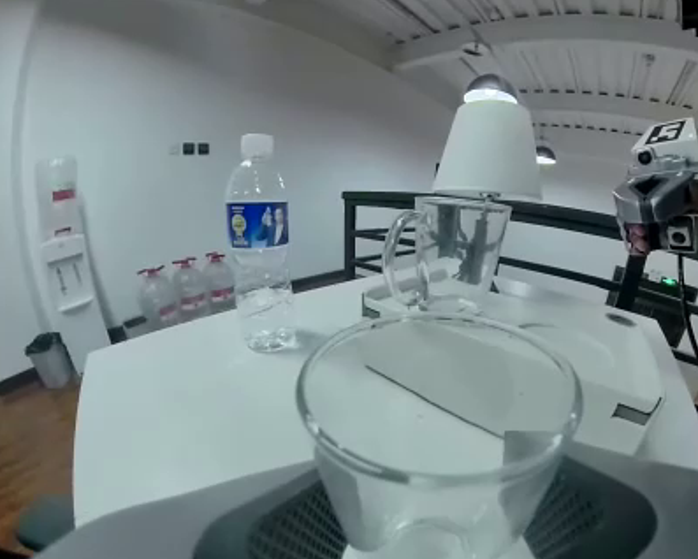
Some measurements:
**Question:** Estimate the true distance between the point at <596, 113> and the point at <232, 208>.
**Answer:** Approximately 4426 millimetres.

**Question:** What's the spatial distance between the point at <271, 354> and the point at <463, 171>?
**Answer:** approx 402 millimetres

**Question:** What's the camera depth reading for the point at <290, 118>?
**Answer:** 2372 millimetres from the camera.

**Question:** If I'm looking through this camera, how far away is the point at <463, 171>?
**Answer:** It's roughly 412 millimetres from the lens.

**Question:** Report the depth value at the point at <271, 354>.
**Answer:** That's 299 millimetres.

